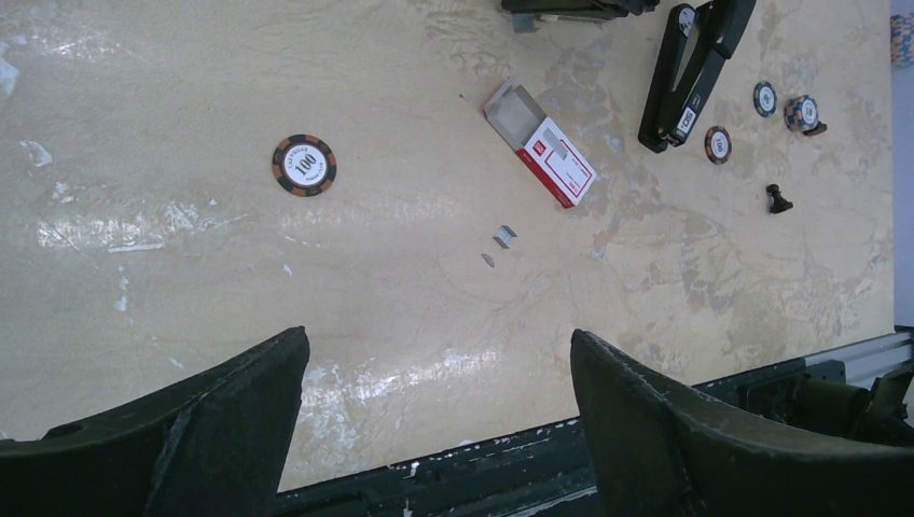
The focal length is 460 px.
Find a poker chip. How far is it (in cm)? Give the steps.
Location: (303, 155)
Opposite edges: (272, 165), (335, 165)
Size in the image = 335 - 272 = 63 px
True size ~ 3.9 cm
Distance from the camera = focal length * true size / size in the image = 460 * 3.9 / 63 = 28.5 cm
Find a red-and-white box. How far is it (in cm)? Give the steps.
Location: (528, 129)
Opposite edges: (495, 92), (584, 194)
Size in the image = sqrt((584 - 495)**2 + (194 - 92)**2) = 135 px
True size ~ 10.9 cm
Distance from the camera = focal length * true size / size in the image = 460 * 10.9 / 135 = 37.1 cm
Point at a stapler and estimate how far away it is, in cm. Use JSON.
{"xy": [706, 29], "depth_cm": 40.6}
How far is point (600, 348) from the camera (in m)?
0.120
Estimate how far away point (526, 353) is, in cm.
37.8
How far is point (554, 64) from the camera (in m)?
0.387
